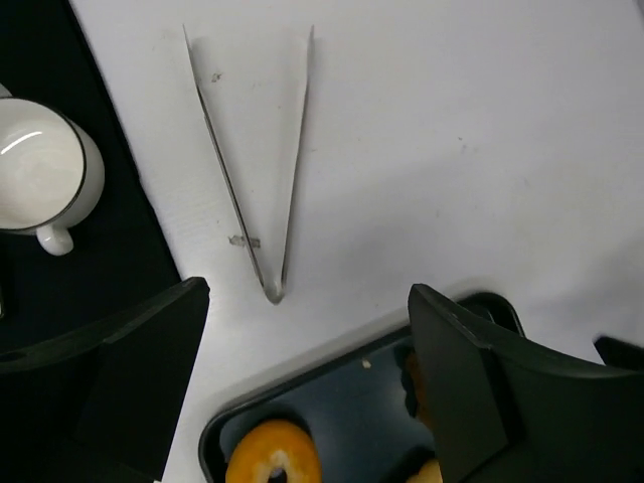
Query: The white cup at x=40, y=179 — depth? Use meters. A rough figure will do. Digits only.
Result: 0.35
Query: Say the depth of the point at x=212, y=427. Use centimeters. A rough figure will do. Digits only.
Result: 35
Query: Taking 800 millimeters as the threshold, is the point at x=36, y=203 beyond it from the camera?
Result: no
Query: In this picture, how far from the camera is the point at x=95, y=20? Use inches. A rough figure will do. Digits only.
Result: 15
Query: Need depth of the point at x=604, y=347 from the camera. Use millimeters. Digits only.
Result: 301
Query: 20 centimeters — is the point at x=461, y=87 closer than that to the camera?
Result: no
